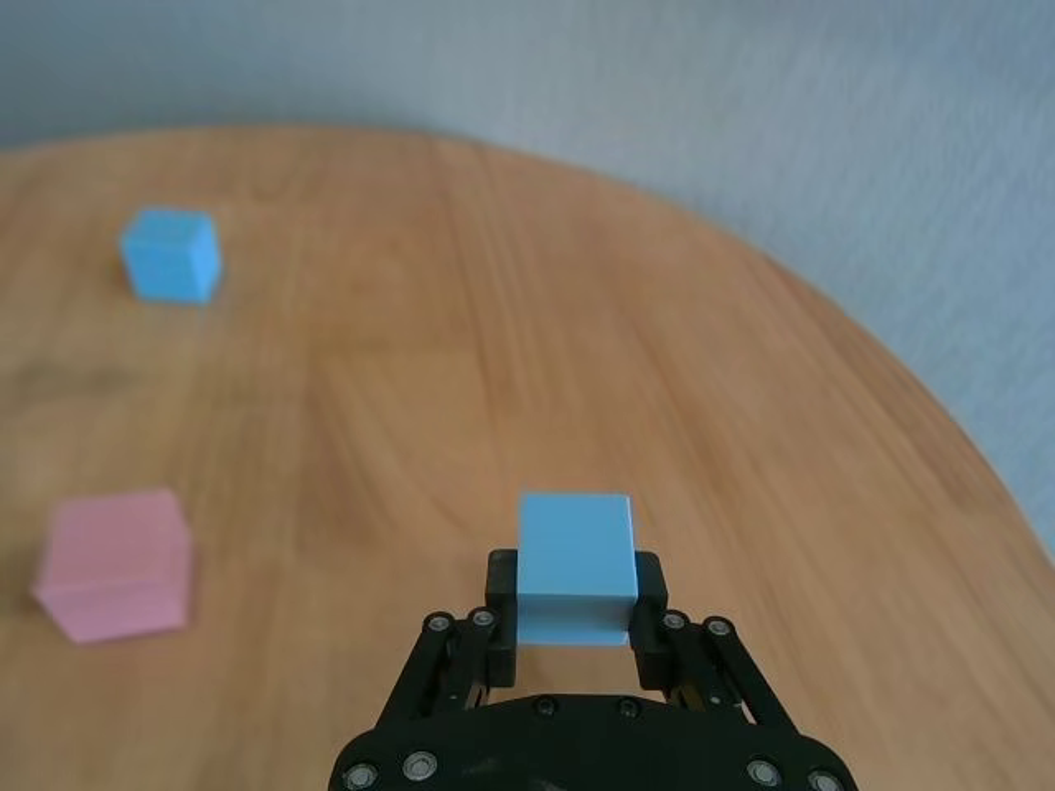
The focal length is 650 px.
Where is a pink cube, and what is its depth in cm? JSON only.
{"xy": [116, 569], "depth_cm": 17.5}
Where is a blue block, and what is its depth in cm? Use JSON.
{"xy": [577, 572], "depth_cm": 15.0}
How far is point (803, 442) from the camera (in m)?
0.29
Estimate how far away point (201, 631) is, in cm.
19.6
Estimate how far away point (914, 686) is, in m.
0.22
